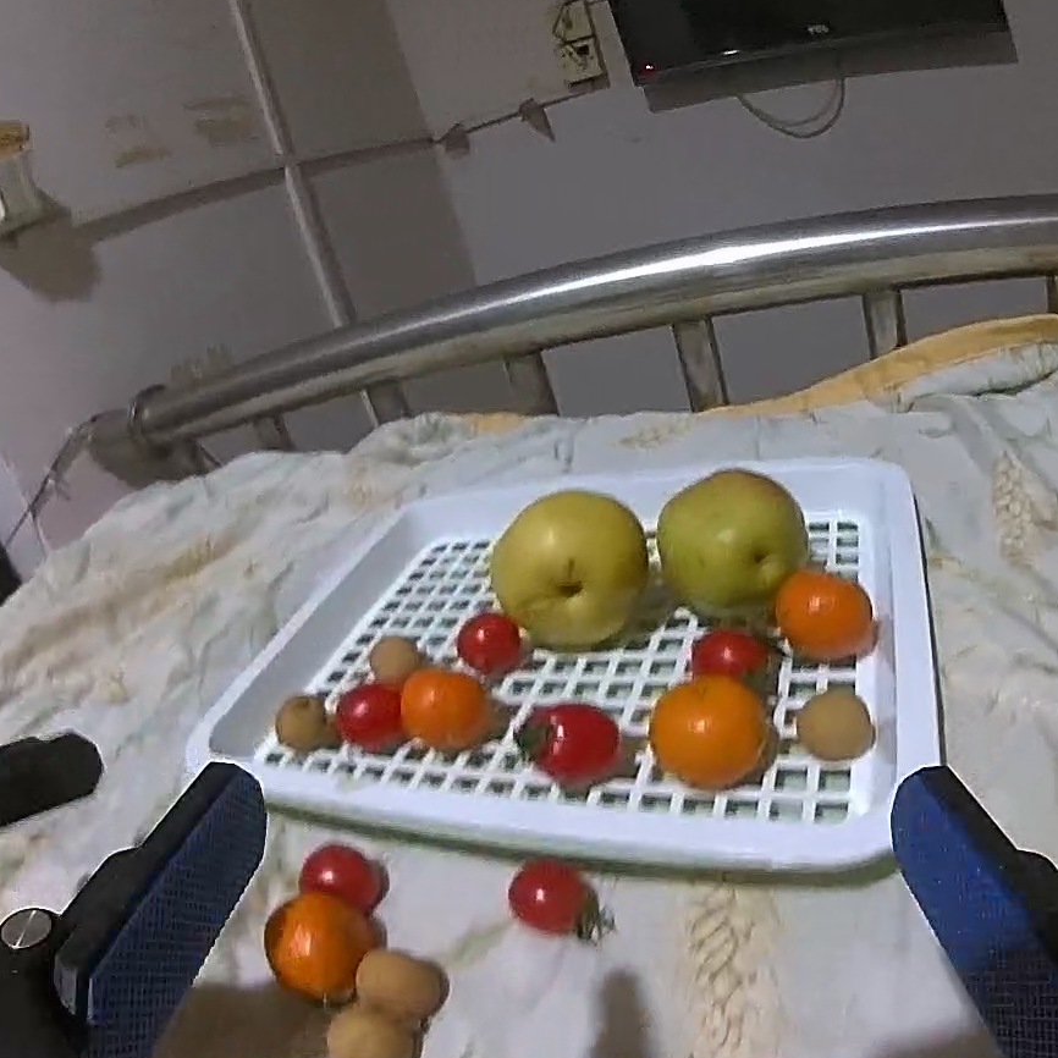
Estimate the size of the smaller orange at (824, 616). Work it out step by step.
Physical span ≈ 3.5 cm
Edge pixels: (824, 572), (824, 660)
Span in the image = 660 - 572 = 88 px
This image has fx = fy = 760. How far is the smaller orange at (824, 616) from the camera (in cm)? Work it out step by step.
Distance = focal length * physical span / span in the image = 760 * 3.5 / 88 = 30.2 cm
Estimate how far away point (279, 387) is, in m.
0.648
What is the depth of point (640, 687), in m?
0.315
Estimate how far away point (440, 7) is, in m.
1.298
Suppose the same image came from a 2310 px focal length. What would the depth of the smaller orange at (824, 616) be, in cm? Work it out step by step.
Distance = focal length * physical span / span in the image = 2310 * 3.5 / 88 = 91.9 cm
